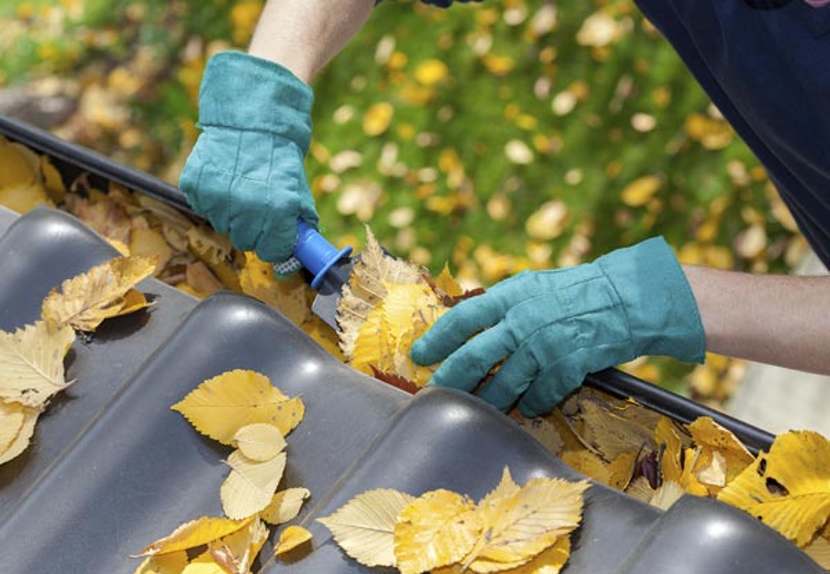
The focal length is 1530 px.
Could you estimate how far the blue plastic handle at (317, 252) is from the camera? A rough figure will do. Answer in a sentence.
Looking through the camera, the blue plastic handle at (317, 252) is about 125 cm away.
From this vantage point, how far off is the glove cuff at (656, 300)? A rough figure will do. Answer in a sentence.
Measured from the camera, the glove cuff at (656, 300) is 121 cm away.
